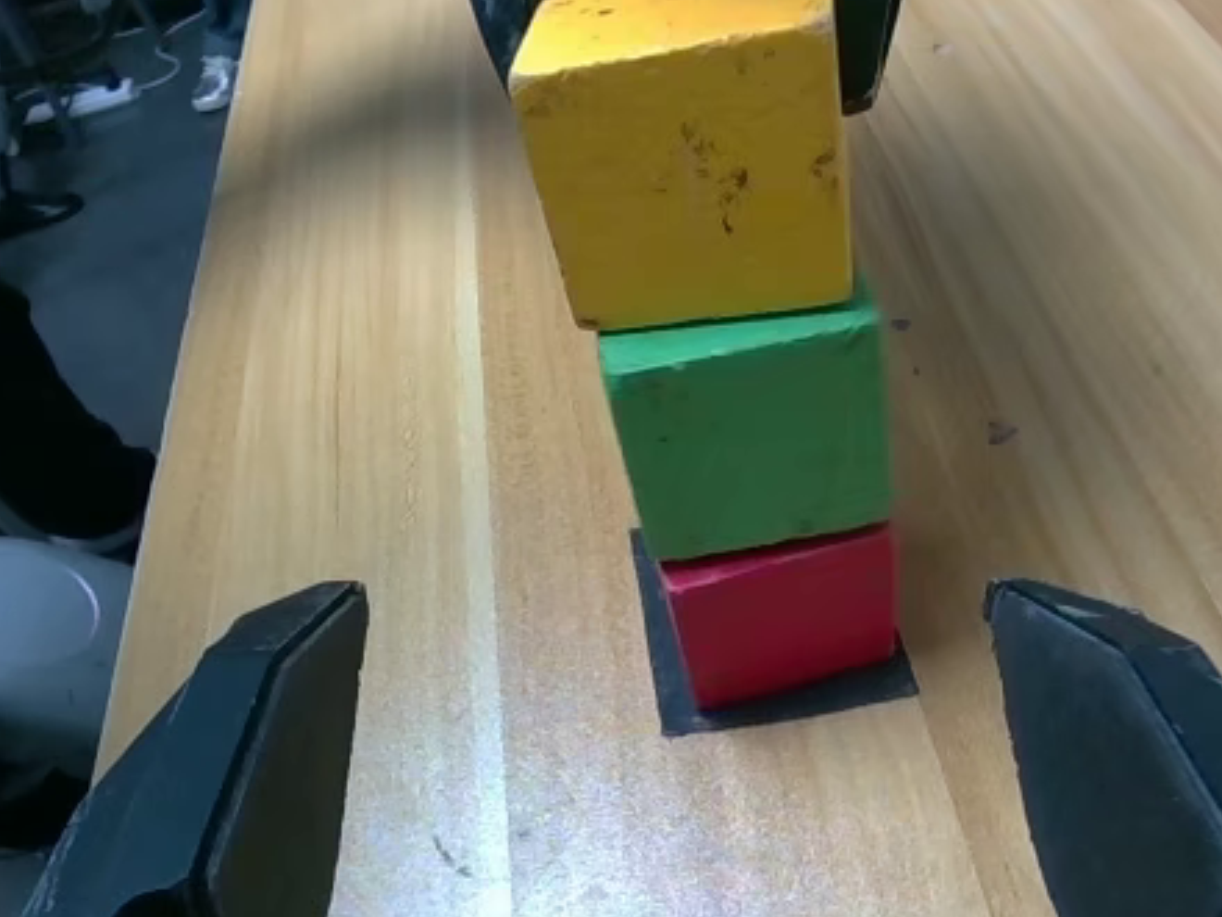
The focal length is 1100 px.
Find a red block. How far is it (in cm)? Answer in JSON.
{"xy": [787, 621], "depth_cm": 19.8}
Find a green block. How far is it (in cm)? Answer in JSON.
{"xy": [751, 429], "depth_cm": 16.4}
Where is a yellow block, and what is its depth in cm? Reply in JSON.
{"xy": [684, 123], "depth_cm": 13.9}
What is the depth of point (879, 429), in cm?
16.4
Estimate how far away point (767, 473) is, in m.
0.171
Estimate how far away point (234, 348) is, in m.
0.321
